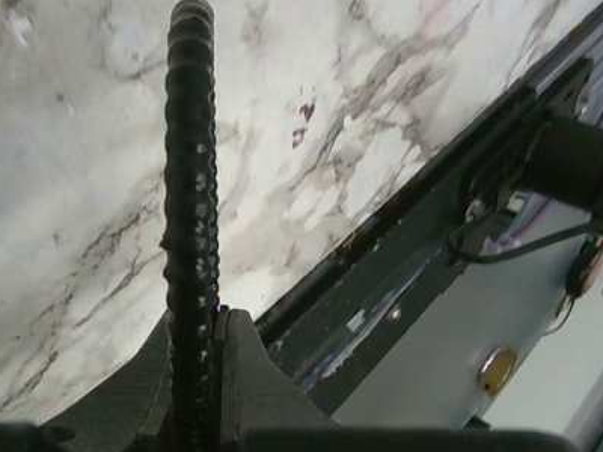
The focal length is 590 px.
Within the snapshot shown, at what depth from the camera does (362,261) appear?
1.191ft

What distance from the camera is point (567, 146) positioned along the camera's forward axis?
458 millimetres

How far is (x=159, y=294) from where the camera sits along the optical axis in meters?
0.226

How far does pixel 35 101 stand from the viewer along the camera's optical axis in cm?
15.4

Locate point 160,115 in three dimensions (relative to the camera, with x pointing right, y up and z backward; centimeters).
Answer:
(-4.6, 3.6, -19.1)

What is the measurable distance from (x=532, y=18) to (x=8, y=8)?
0.357 m

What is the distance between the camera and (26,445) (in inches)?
1.30

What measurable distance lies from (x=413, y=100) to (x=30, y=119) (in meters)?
0.218

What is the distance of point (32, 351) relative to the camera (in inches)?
7.38

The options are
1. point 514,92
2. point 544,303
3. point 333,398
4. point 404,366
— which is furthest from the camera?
point 544,303

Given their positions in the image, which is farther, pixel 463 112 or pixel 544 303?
pixel 544 303

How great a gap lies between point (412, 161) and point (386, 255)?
0.064 m

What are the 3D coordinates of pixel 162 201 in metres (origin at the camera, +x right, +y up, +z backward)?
(-0.050, 0.009, -0.207)

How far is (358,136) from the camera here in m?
0.294

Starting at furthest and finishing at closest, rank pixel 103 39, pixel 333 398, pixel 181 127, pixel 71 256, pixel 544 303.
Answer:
pixel 544 303 > pixel 333 398 > pixel 71 256 > pixel 103 39 > pixel 181 127

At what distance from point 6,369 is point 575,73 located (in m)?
0.485

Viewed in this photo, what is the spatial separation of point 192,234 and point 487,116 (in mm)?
377

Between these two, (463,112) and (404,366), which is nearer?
(463,112)

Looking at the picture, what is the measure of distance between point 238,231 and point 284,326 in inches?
3.59

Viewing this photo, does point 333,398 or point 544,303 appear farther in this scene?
point 544,303

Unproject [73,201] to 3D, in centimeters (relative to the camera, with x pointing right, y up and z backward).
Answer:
(-7.1, 0.8, -17.6)

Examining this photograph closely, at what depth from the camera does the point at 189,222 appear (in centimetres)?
7.0

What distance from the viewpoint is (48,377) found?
0.198 m
